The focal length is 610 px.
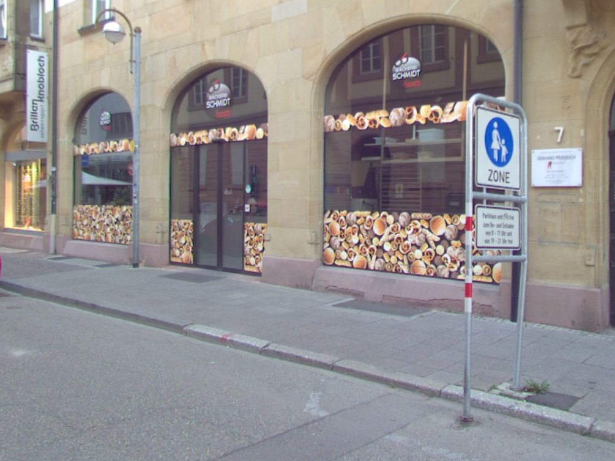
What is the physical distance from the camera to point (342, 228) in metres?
8.90

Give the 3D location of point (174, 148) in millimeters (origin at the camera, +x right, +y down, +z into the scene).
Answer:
(-2602, -1578, 12037)

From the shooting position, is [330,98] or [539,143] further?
[539,143]

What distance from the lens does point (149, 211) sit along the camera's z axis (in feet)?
39.9

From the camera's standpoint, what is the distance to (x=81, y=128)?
49.1ft

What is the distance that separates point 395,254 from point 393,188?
14212mm

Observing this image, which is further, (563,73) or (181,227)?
(181,227)

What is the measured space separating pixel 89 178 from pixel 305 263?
323 inches

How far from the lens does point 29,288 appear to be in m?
10.4

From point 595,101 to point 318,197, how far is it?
4.13m

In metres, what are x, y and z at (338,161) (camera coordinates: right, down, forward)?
(0.49, -1.05, 9.44)

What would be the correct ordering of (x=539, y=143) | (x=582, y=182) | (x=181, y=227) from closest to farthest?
(x=582, y=182), (x=181, y=227), (x=539, y=143)

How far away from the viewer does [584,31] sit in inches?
242

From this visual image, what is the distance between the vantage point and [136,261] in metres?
12.1

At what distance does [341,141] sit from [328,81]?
3.07 ft

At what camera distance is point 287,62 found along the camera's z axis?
30.8 ft

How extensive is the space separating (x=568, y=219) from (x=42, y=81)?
43.0 ft

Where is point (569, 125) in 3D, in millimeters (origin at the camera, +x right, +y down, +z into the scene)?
(2813, -1098, 6399)

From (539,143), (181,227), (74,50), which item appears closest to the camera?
(181,227)

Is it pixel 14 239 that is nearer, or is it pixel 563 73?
pixel 563 73

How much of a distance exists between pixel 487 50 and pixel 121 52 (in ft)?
24.7

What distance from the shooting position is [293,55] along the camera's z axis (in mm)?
9243

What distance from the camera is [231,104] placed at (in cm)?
1065
